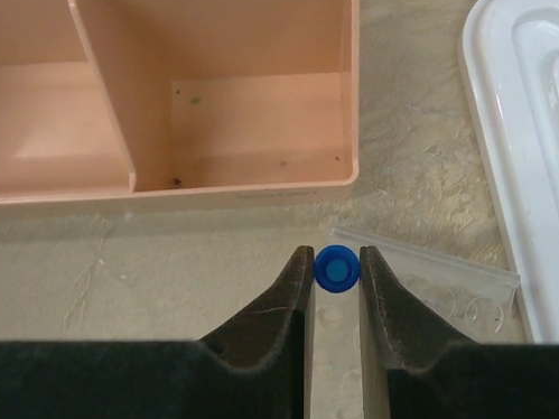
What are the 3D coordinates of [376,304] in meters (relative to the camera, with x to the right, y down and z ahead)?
(0.019, 0.019, 0.095)

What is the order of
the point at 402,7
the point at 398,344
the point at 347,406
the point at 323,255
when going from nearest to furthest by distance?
the point at 398,344 < the point at 323,255 < the point at 347,406 < the point at 402,7

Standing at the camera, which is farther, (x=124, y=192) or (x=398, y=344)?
(x=124, y=192)

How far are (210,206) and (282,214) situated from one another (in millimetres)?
32

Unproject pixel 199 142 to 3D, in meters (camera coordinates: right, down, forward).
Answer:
(-0.035, -0.030, 0.227)

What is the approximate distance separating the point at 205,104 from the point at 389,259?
0.109 meters

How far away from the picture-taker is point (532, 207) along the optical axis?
7.66 inches

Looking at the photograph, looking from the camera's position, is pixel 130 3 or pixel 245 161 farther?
pixel 245 161

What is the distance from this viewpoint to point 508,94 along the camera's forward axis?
203 millimetres

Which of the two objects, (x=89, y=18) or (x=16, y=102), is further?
(x=16, y=102)

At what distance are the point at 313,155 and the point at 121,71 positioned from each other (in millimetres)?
86

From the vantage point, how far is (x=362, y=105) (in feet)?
0.736

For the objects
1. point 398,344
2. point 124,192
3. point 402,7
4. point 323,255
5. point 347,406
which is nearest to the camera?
point 398,344

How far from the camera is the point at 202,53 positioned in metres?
0.205

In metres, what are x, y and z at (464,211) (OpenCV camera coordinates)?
(0.084, 0.001, 0.213)

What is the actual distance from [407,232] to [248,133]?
0.279 feet

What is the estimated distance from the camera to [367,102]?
224mm

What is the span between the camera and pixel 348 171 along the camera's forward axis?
191mm

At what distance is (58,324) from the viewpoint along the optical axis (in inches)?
8.85

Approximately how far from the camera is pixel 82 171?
20.4 centimetres

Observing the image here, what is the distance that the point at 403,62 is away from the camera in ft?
0.737

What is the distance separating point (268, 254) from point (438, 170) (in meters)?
0.086

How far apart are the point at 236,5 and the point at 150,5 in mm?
28
